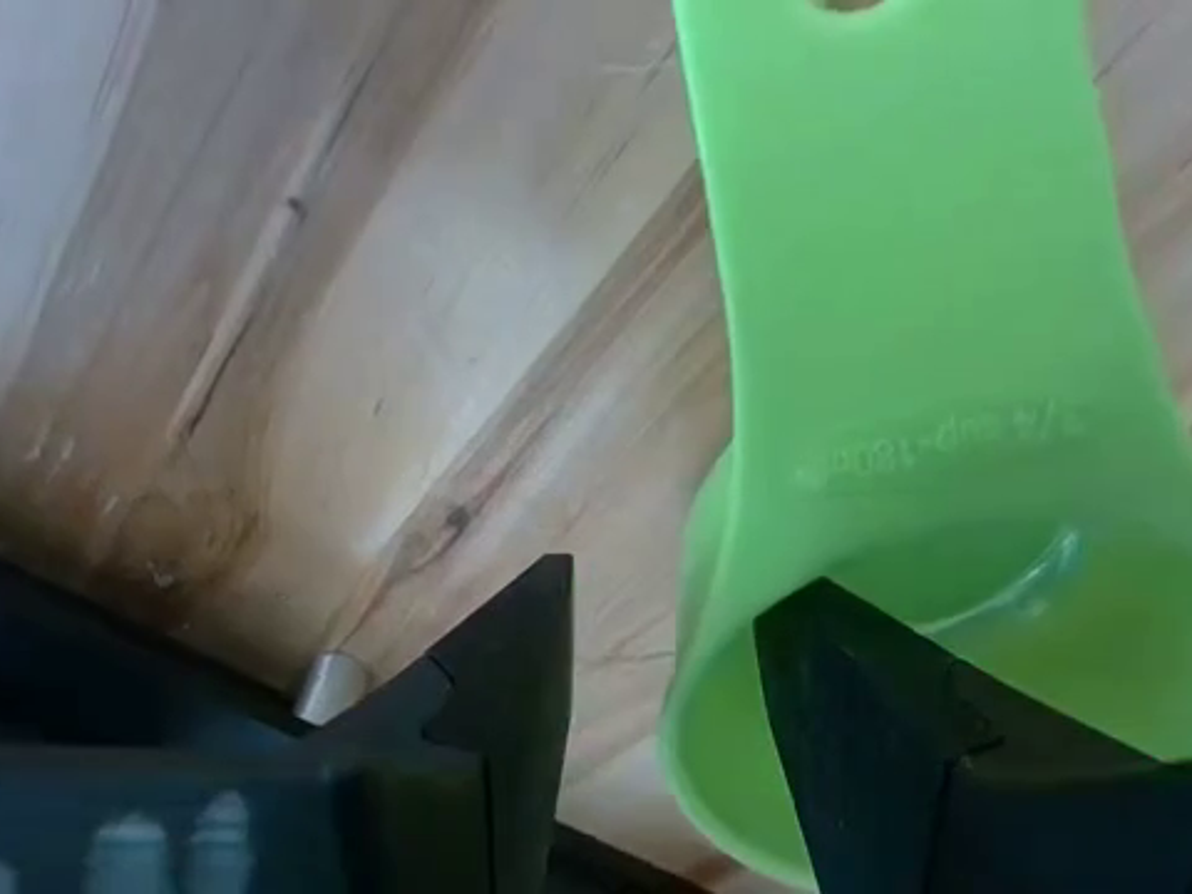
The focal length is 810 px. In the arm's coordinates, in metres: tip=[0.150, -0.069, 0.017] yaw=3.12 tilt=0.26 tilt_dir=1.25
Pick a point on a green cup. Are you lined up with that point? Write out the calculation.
Green cup: at (1096, 604)
Spot straight below the gripper: (677, 453)
Gap right in the picture ≈ 0.059 m
Gap up in the picture ≈ -0.004 m
Picture right, in the arm's axes = (cos(yaw), sin(yaw)) = (cos(3.12), sin(3.12)) = (-1.000, 0.022)
Picture up, in the arm's axes = (-sin(yaw), cos(yaw)) = (-0.022, -1.000)
Move = gap right × picture right + gap up × picture up = 0.059 × (-1.000, 0.022) + (-0.004) × (-0.022, -1.000) = (-0.059, 0.005) m
New position = tip + move = (0.150, -0.069) + (-0.059, 0.005) = (0.091, -0.064) m
Distance to move = √((-0.059)² + 0.005²) = 0.059 m
Lined up (within 0.02 m)? 0.059 ≥ 0.02, so no
